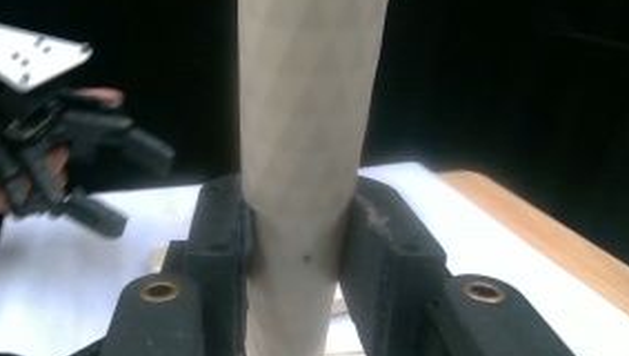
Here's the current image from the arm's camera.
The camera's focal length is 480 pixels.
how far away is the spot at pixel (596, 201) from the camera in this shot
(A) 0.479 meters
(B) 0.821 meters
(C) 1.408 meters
(C) 1.408 meters
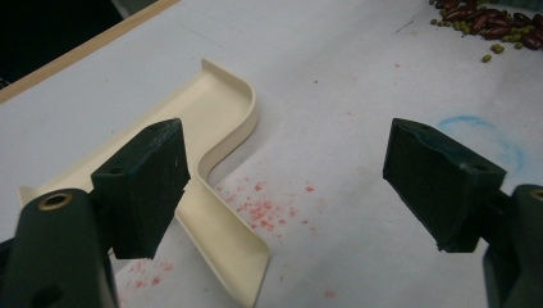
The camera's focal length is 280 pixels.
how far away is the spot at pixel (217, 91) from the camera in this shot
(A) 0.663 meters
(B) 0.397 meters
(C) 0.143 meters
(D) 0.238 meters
(D) 0.238 meters
